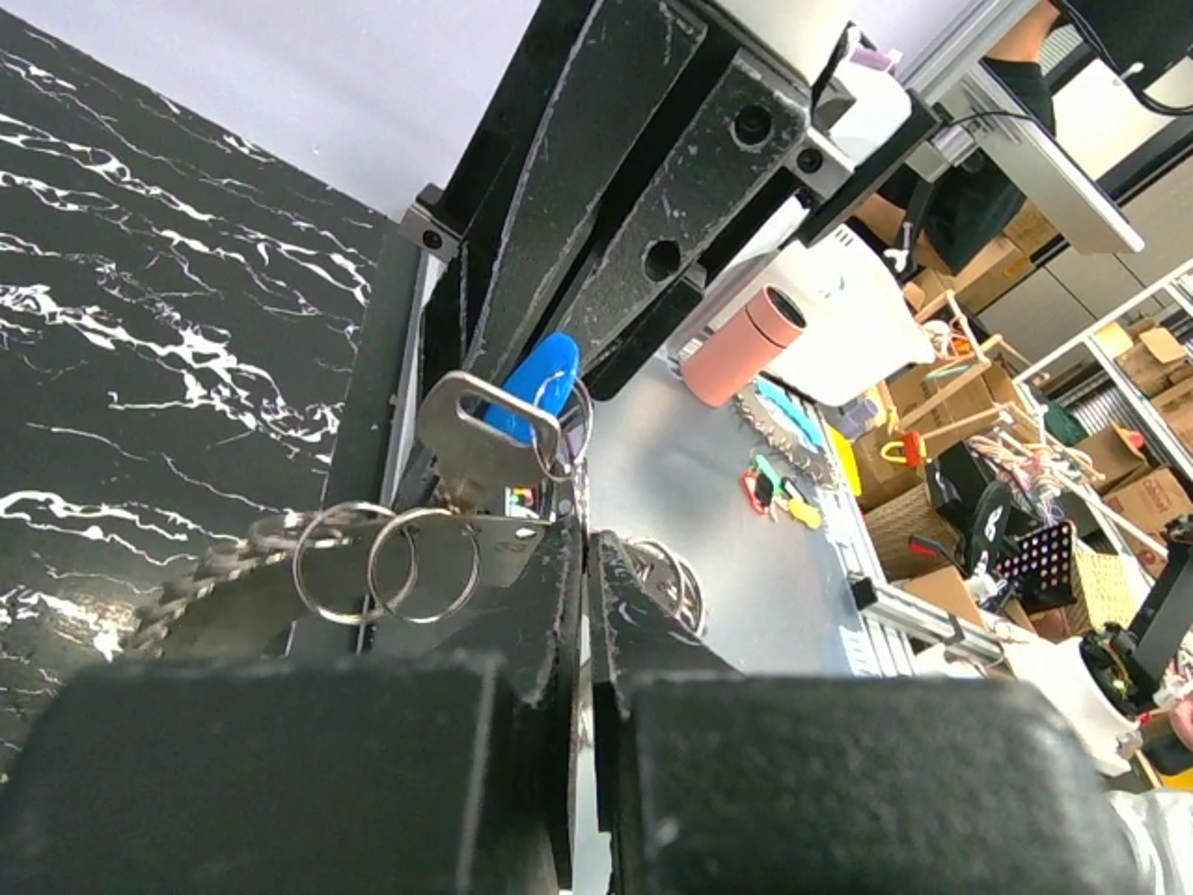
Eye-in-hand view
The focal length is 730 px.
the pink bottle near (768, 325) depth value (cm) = 74.5
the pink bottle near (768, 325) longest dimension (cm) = 14.1
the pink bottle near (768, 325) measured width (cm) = 6.0
